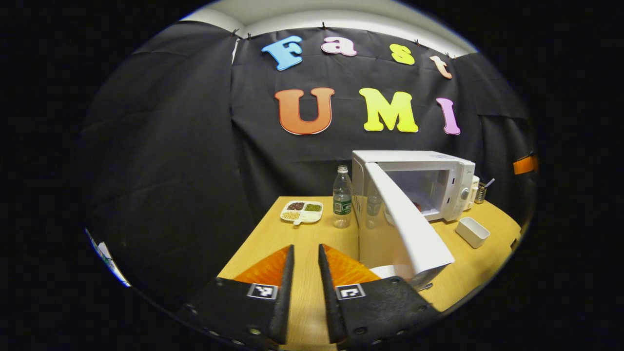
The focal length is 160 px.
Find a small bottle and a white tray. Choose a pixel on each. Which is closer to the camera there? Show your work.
Small bottle: at (343, 189), depth ≈ 43.4 cm
White tray: at (308, 216), depth ≈ 51.4 cm
Depths: 43.4 < 51.4
Closer: small bottle
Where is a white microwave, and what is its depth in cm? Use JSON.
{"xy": [423, 196], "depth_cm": 47.9}
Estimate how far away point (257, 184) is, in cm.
76.9
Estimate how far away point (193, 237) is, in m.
0.499
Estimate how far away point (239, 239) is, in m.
0.719
